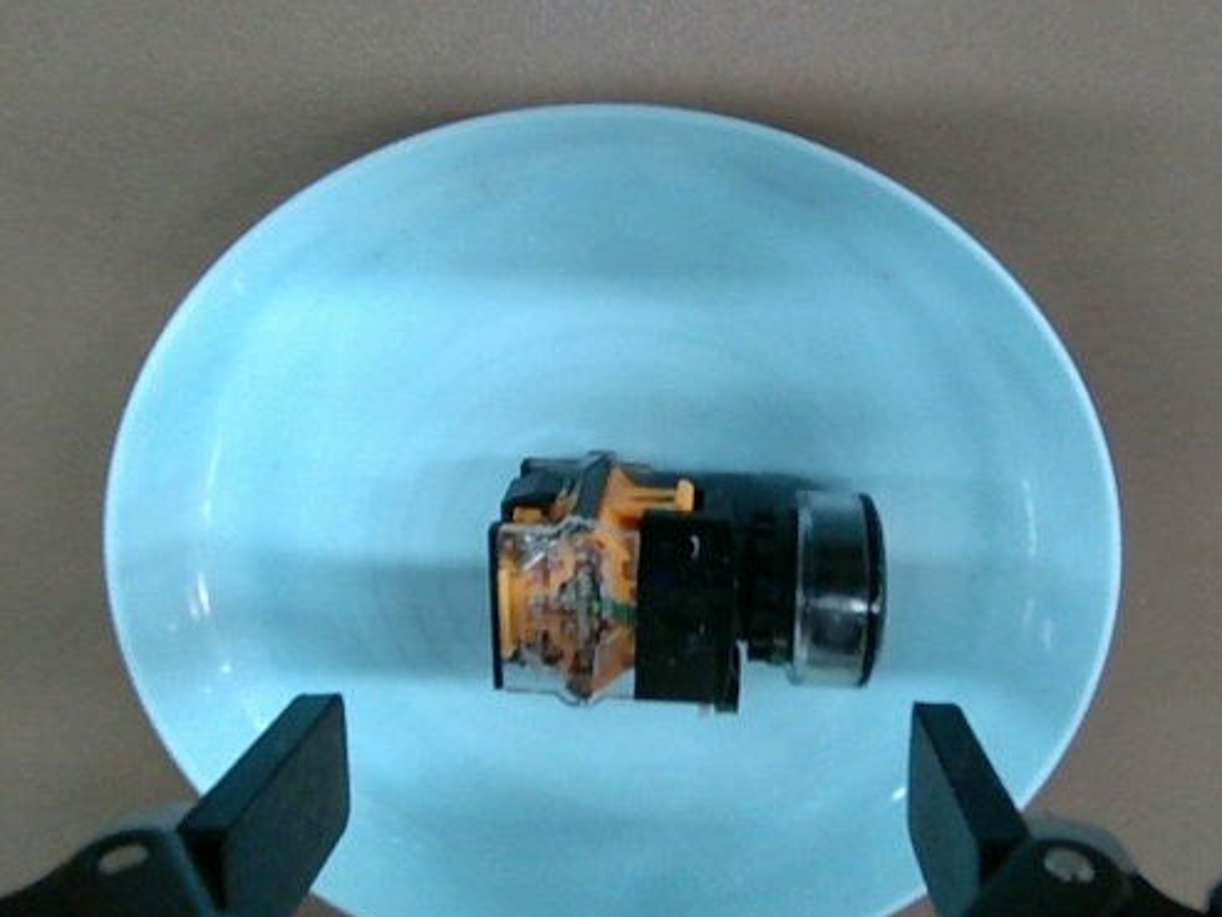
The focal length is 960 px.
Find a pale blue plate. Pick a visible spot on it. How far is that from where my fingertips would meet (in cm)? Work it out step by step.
Where the fingertips would meet: pixel (636, 724), depth ≈ 16.4 cm
Pale blue plate: pixel (271, 348), depth ≈ 17.0 cm
Ahead = object depth − fingertip depth = 17.0 − 16.4 = 0.6 cm
Right of the fingertips ≈ -6.5 cm
Down from the fingertips ≈ -6.5 cm
Total distance = √(ahead² + right² + down²) = √(0.6² + (-6.5)² + (-6.5)²) = 9.2 cm
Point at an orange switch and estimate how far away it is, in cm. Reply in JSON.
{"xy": [682, 591], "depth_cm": 16.6}
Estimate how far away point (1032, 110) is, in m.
0.167
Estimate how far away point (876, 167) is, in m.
0.170
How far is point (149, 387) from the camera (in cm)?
15.9
